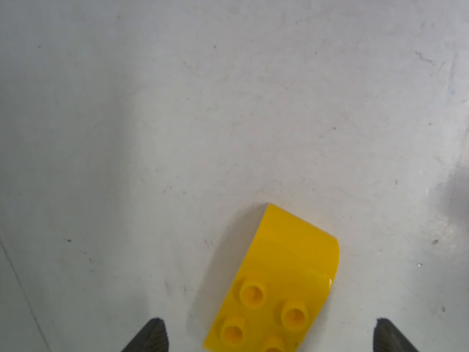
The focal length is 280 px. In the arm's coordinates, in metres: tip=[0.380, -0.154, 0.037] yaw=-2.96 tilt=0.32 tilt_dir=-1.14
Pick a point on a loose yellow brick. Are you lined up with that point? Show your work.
Loose yellow brick: at (274, 298)
Where the gripper would land: (266, 329)
Gap right in the image ≈ 0.003 m
Gap up in the image ≈ 0.011 m
Image right, in the arm's axes = (cos(yaw), sin(yaw)) = (cos(-2.96), sin(-2.96)) = (-0.984, -0.181)
Image up, in the arm's axes = (-sin(yaw), cos(yaw)) = (0.181, -0.984)
Move = gap right × image right + gap up × image up = 0.003 × (-0.984, -0.181) + 0.011 × (0.181, -0.984) = (-0.001, -0.011) m
New position = tip + move = (0.380, -0.154) + (-0.001, -0.011) = (0.379, -0.165) m
Distance to move = √((-0.001)² + (-0.011)²) = 0.011 m
Lined up (within 0.02 m)? 0.011 < 0.02, so yes
